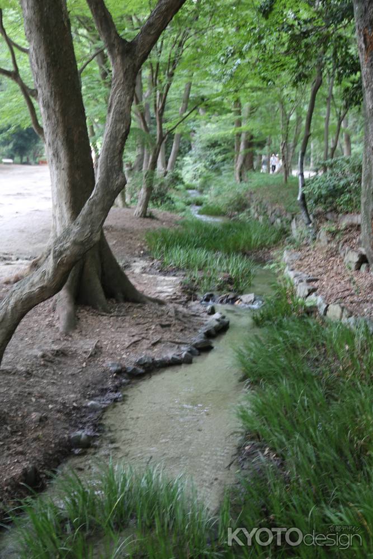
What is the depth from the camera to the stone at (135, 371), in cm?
569.5
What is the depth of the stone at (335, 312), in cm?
618.4
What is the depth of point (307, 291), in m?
7.432
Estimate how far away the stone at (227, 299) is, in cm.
861.7
